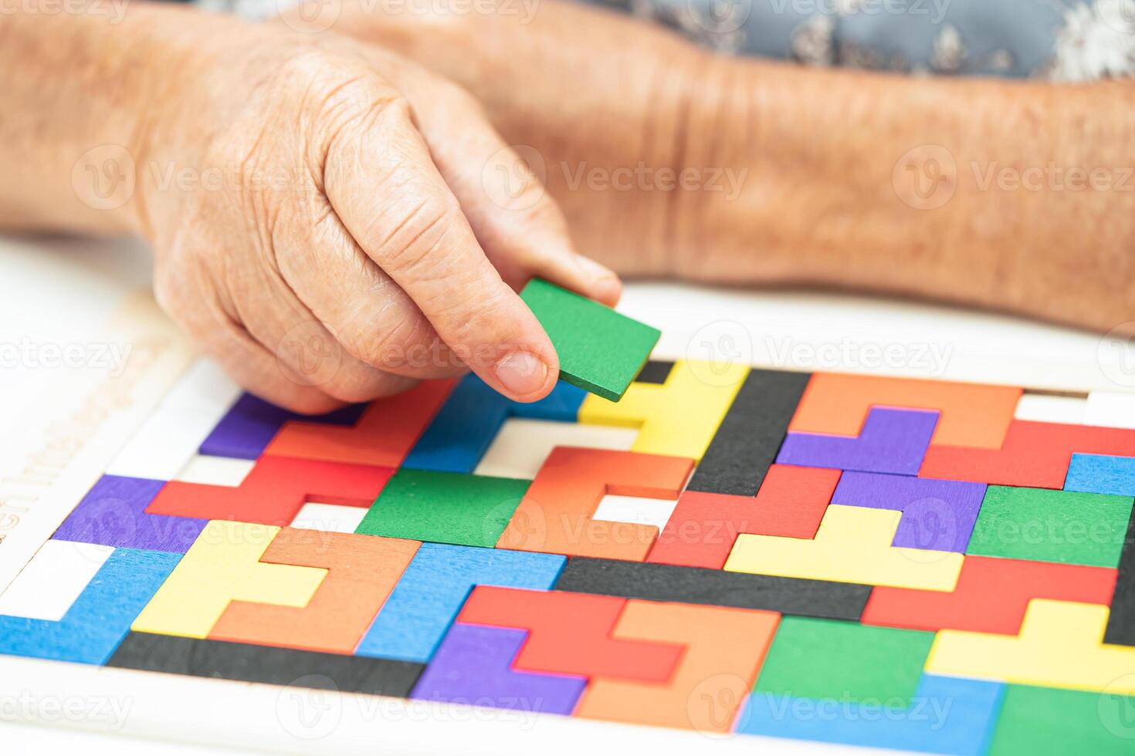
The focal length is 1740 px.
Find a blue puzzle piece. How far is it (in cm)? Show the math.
Location: (448, 595)
Edges: (355, 649), (557, 555)
Span in pixels = sqrt((557 - 355)**2 + (649 - 555)**2) = 223 px
Physical span ~ 5.3 cm
Distance = focal length * physical span / span in pixels = 1740 * 5.3 / 223 = 41.4 cm
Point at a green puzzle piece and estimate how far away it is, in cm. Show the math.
Location: (444, 507)
Edges: (367, 512), (519, 504)
Span in pixels = sqrt((519 - 367)**2 + (512 - 504)**2) = 152 px
Physical span ~ 3.8 cm
Distance = focal length * physical span / span in pixels = 1740 * 3.8 / 152 = 43.5 cm
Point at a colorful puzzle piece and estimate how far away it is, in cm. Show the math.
Location: (265, 664)
Edges: (116, 651), (415, 680)
Span in pixels = sqrt((415 - 116)**2 + (680 - 651)**2) = 300 px
Physical span ~ 6.8 cm
Distance = focal length * physical span / span in pixels = 1740 * 6.8 / 300 = 39.4 cm
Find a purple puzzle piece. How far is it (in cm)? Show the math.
Location: (494, 674)
Edges: (430, 661), (580, 693)
Span in pixels = sqrt((580 - 430)**2 + (693 - 661)**2) = 153 px
Physical span ~ 3.4 cm
Distance = focal length * physical span / span in pixels = 1740 * 3.4 / 153 = 38.7 cm
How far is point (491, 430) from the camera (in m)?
0.470
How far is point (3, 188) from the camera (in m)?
0.560
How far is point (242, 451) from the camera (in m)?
0.468
